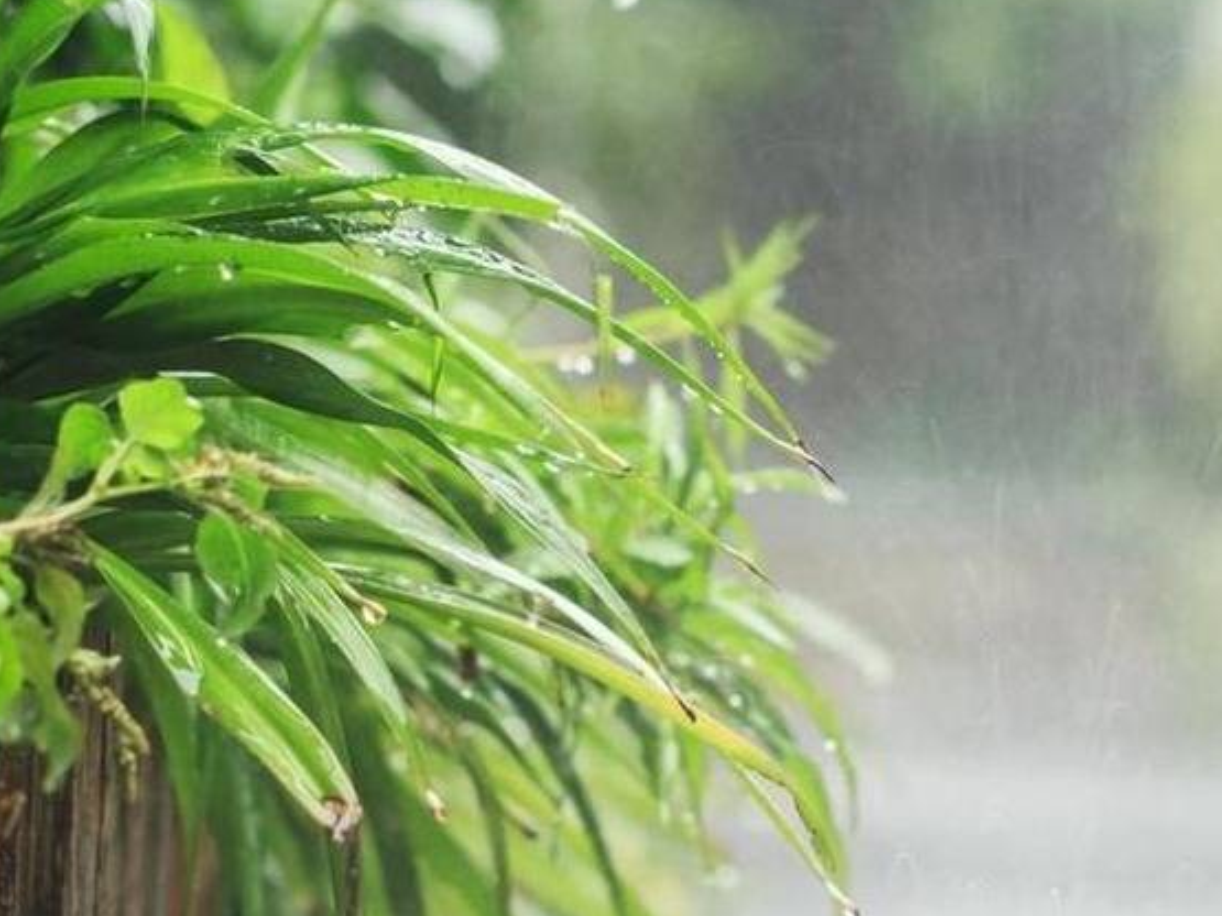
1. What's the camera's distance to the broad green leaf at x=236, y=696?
Approx. 181.9 centimeters
